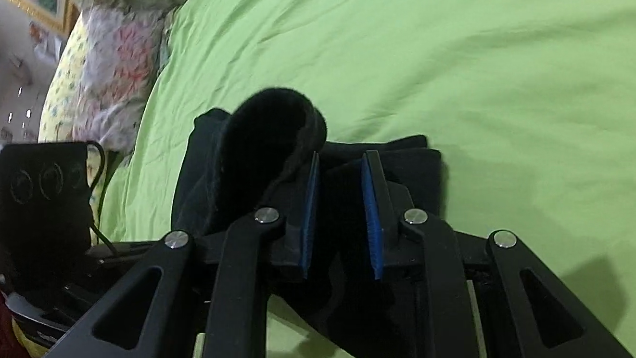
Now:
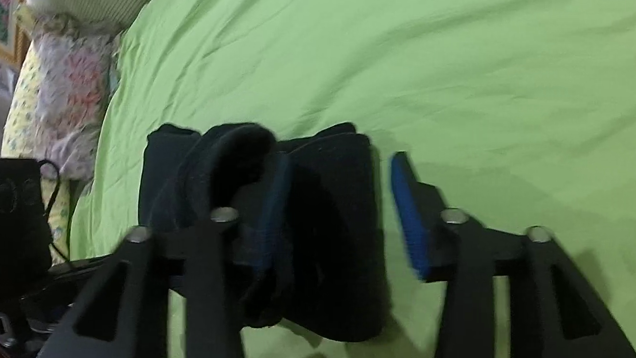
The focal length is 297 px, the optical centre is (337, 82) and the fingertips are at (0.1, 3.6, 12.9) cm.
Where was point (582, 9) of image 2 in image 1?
out of view
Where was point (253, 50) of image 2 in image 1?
[315, 41]
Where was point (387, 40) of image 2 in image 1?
[465, 47]
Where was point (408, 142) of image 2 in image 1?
[482, 163]
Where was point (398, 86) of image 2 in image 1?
[475, 100]
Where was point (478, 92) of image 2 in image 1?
[560, 117]
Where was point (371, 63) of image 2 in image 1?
[447, 71]
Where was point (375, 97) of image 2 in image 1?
[448, 109]
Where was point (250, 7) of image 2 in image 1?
out of view
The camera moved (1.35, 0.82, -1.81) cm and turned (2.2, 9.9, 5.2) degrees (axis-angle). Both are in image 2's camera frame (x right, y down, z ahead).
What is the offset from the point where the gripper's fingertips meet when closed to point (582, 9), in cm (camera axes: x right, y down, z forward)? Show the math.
In image 1: out of view, so can't triangulate
Estimated depth ≈ 12.8 cm
Right of the camera ≈ 14.7 cm
Down from the camera ≈ -4.3 cm
Offset = (right, down, depth) − fingertips = (14.7, -4.3, 12.8) − (0.1, 3.6, 12.9) = (14.6, -7.9, -0.1) cm
Between the fingers? no
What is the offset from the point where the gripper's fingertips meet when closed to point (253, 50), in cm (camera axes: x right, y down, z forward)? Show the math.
In image 1: (315, 41)
Lens distortion: small
With the camera's turn undone = (315, 41) rotated by (-2.2, -9.9, -5.2) degrees = (259, 56)
Parallax in x = 259 − 253 = 6 px, too small to triangulate
Estimated depth ≈ 30.6 cm
Right of the camera ≈ -8.9 cm
Down from the camera ≈ -3.4 cm
Offset = (right, down, depth) − fingertips = (-8.9, -3.4, 30.6) − (0.1, 3.6, 12.9) = (-9.0, -7.0, 17.7) cm
Between the fingers? no
